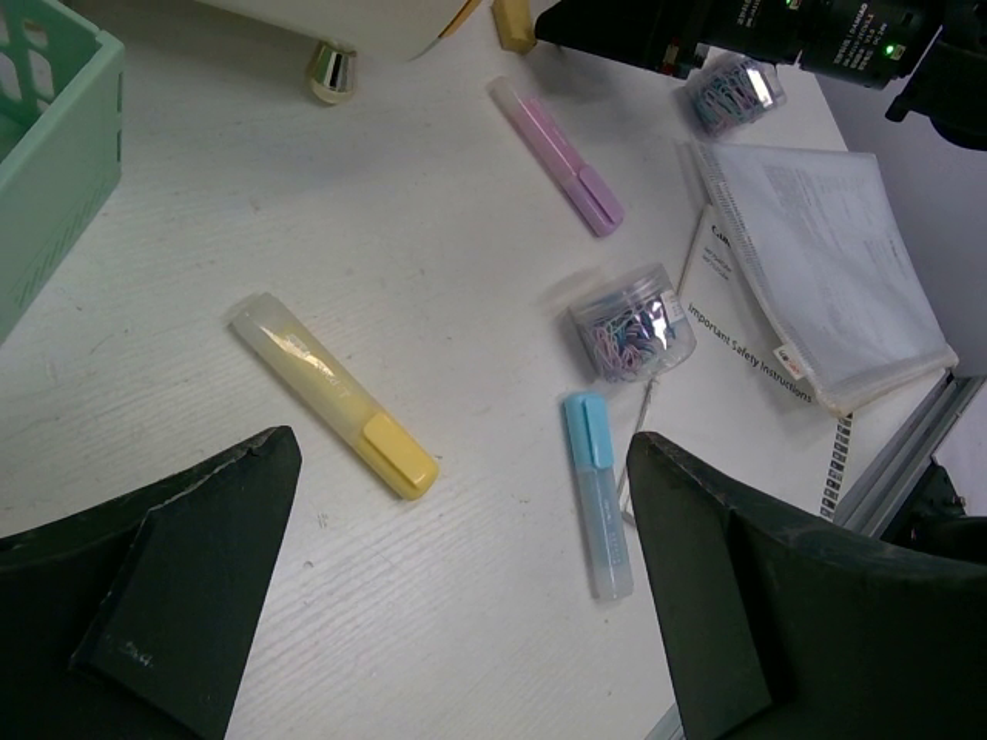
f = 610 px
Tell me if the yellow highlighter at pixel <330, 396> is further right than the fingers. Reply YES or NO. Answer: NO
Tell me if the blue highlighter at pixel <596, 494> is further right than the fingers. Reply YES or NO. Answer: YES
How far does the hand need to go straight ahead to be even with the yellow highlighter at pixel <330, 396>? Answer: Approximately 84 millimetres
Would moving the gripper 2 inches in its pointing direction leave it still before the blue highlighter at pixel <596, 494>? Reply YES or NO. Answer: YES
